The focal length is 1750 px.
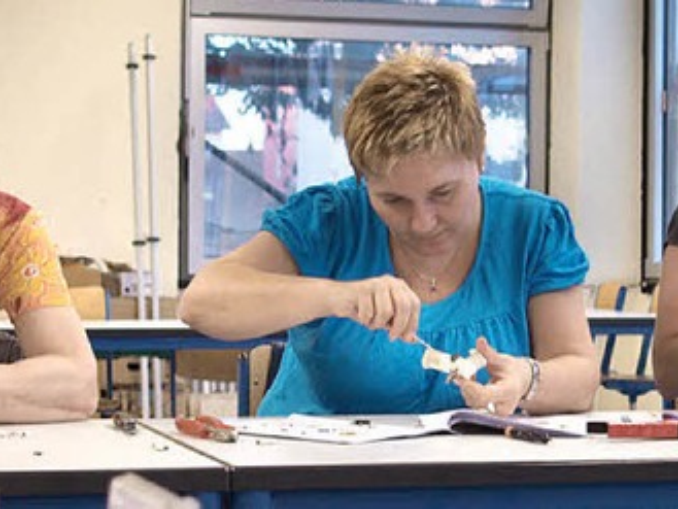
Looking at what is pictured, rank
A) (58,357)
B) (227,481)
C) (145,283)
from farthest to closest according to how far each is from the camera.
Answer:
1. (145,283)
2. (58,357)
3. (227,481)

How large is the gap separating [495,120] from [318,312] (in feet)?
20.8

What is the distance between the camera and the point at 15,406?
7.42 feet

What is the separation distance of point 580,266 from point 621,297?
4.87 metres

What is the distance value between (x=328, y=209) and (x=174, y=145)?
223 inches

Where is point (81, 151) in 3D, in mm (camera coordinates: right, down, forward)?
(-1171, -469, 8002)

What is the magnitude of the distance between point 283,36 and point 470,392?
19.8 ft

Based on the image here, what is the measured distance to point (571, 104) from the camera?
27.2 ft

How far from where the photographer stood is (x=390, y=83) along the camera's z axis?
2.34 m

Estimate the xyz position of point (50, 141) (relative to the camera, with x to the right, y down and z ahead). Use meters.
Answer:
(-1.31, -0.51, 7.97)

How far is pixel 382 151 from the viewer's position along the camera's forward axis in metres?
2.29

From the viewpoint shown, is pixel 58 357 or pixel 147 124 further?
pixel 147 124

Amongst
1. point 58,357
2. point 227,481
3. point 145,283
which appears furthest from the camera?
point 145,283

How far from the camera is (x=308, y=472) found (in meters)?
1.78

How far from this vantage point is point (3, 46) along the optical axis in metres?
7.92

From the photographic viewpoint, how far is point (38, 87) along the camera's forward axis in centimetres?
796

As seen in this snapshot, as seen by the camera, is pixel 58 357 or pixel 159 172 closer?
pixel 58 357

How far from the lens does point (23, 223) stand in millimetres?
2418

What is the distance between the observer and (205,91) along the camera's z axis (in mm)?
8185

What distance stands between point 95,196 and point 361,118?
5.80 m

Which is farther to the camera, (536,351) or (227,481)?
(536,351)

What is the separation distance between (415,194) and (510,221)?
0.88 feet

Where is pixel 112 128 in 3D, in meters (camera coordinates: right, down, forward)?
(-1.04, -0.58, 8.05)
